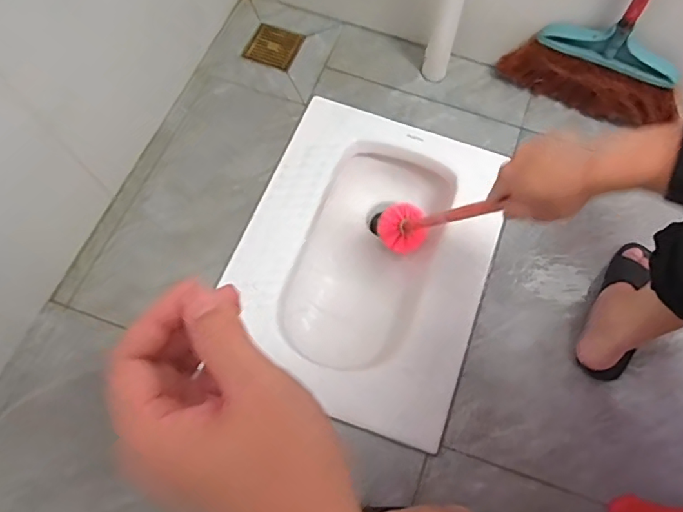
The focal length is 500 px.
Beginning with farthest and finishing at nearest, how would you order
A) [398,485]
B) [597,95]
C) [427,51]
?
[427,51], [597,95], [398,485]

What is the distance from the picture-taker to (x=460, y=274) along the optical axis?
82.5 centimetres

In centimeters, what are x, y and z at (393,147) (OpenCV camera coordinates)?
(9.7, -20.1, 93.1)

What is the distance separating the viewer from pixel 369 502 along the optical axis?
712 millimetres

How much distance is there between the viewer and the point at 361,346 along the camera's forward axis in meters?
0.965

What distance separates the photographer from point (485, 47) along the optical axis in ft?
3.242

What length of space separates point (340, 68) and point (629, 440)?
836 millimetres

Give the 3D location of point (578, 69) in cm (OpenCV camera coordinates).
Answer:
(42.8, -33.7, 87.5)

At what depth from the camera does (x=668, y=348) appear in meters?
0.779

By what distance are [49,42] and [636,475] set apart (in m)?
1.086

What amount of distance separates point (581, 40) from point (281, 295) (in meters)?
0.676

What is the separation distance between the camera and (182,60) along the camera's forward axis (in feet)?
3.186

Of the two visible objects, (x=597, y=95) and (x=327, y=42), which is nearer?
(x=597, y=95)

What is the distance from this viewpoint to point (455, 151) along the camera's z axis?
92.9 cm

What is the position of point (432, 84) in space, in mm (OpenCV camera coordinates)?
(183, -343, 993)

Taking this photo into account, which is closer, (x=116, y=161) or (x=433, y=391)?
(x=433, y=391)

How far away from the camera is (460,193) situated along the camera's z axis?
911mm

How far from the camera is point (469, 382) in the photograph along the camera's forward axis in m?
0.769

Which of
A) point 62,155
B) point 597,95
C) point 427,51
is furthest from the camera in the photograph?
point 427,51

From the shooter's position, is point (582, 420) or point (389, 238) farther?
point (389, 238)

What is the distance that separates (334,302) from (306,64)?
47.5cm

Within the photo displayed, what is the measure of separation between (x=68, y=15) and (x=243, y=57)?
310 mm

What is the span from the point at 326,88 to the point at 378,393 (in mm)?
583
